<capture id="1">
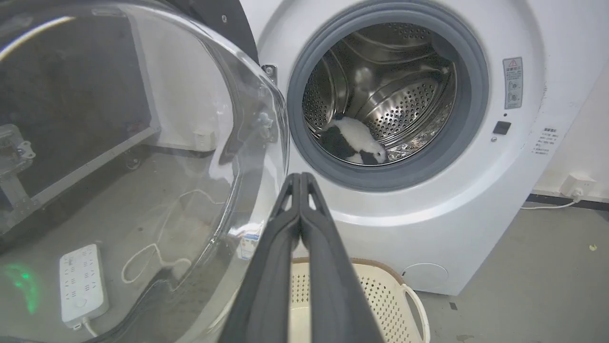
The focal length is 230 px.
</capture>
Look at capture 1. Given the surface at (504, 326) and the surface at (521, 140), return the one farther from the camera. the surface at (504, 326)
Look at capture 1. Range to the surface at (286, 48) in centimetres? 38.4 cm
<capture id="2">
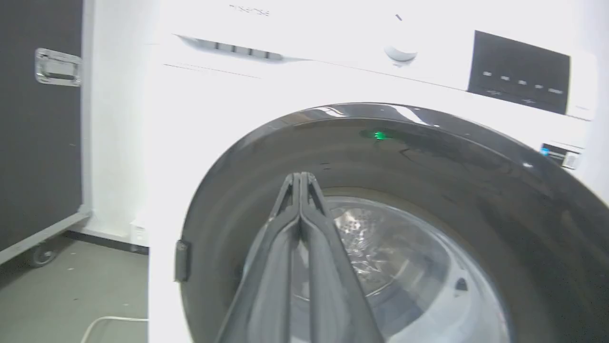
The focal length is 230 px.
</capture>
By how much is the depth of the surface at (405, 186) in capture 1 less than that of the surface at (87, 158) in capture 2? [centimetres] 42.1 cm
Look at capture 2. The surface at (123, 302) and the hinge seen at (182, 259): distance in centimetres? 71.1 cm
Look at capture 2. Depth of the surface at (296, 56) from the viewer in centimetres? 27.4 cm
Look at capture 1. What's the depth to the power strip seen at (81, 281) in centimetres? 58.1 cm
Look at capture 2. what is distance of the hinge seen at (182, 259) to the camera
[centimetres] 31.4 cm
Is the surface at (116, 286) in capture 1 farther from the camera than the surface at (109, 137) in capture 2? no
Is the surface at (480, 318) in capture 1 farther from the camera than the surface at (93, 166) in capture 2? no
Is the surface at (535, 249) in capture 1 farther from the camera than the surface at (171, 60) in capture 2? yes
